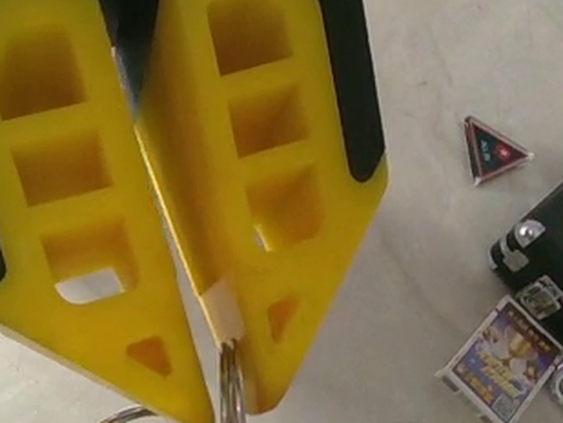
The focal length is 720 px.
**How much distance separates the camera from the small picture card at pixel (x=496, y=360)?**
approx. 53 cm

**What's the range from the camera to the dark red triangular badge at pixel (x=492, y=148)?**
approx. 65 cm

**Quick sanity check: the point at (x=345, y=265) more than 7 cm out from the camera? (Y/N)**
Y

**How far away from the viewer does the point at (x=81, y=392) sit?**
approx. 45 cm

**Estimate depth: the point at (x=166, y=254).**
approx. 9 cm

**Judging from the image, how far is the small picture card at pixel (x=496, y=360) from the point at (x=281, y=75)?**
approx. 49 cm

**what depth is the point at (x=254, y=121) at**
approx. 10 cm

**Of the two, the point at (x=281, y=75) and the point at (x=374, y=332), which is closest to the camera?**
the point at (x=281, y=75)

